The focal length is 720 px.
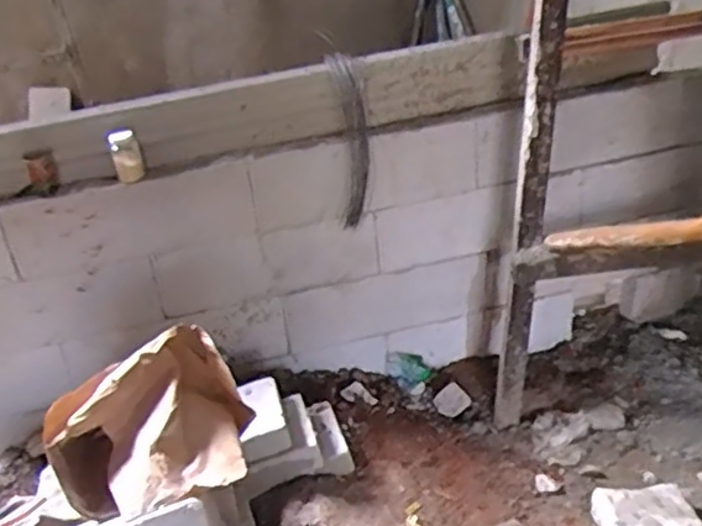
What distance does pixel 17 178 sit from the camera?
161.1cm

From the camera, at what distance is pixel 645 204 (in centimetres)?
211.2

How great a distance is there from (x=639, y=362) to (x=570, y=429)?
0.34 metres

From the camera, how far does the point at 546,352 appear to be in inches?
84.97

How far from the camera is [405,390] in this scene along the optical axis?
6.736 ft

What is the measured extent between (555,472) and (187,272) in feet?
3.42

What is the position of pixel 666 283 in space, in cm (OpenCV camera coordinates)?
(94.9, 6.1, 223.1)

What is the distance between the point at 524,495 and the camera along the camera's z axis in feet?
5.84

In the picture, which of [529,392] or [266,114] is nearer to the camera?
[266,114]

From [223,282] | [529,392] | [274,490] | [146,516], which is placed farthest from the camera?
[529,392]

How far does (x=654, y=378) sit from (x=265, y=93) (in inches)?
52.40

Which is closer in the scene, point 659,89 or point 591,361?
point 659,89

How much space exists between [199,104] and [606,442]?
4.355 feet

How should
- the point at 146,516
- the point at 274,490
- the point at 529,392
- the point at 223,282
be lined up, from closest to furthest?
the point at 146,516, the point at 274,490, the point at 223,282, the point at 529,392

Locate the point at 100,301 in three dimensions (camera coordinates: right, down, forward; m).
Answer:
(-0.622, 0.097, 1.760)

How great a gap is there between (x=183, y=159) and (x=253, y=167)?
17.0cm

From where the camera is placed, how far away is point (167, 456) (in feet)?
4.05

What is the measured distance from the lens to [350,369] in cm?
203.0

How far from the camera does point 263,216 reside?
1.77 meters

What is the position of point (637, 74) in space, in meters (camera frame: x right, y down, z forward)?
(0.729, -0.482, 1.887)

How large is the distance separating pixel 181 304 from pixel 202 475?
68.5 cm

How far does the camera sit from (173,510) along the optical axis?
1149 millimetres
